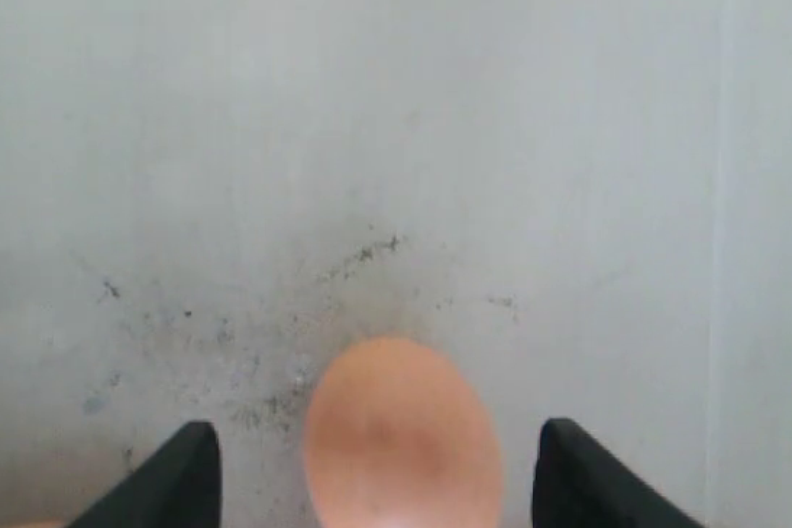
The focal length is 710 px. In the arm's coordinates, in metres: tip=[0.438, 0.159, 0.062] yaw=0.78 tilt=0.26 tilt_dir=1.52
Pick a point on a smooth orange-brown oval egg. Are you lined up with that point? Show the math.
Smooth orange-brown oval egg: at (403, 452)
Spot straight below the gripper: (359, 420)
Offset right in the image ≈ 0.008 m
Offset up in the image ≈ -0.005 m
Image right, in the arm's axes = (cos(yaw), sin(yaw)) = (cos(0.78), sin(0.78)) = (0.711, 0.703)
Image up, in the arm's axes = (-sin(yaw), cos(yaw)) = (-0.703, 0.711)
Move = offset right * image right + offset up * image up = 0.008 * (0.711, 0.703) + (-0.005) * (-0.703, 0.711) = (0.009, 0.002) m
New position = tip + move = (0.438, 0.159) + (0.009, 0.002) = (0.447, 0.161) m
Distance to move = sqrt(0.009^2 + 0.002^2) = 0.009 m
Lined up (within 0.02 m)? 0.009 < 0.02, so yes
